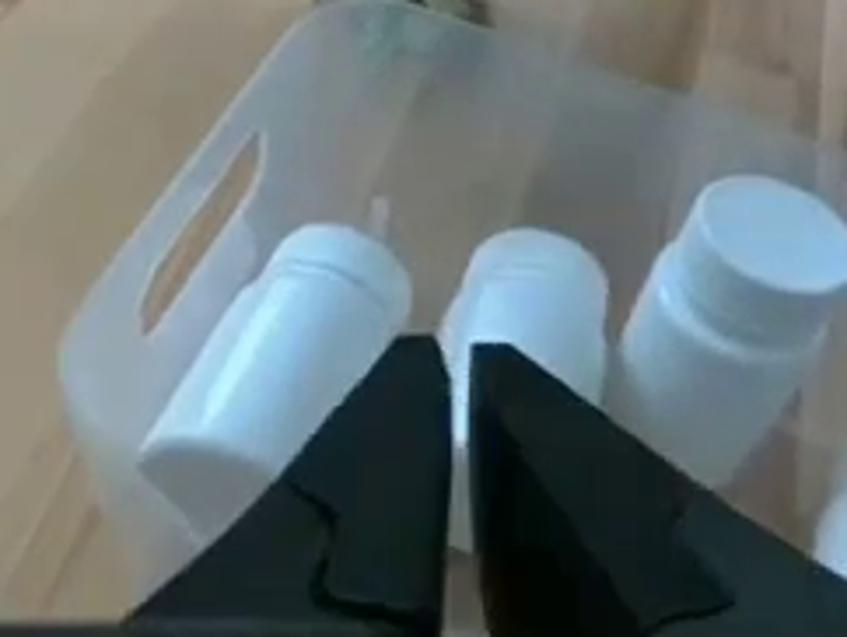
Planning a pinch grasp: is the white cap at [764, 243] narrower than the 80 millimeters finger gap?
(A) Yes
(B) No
(A) Yes
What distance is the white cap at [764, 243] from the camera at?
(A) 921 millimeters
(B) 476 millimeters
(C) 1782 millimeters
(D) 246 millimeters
(D) 246 millimeters
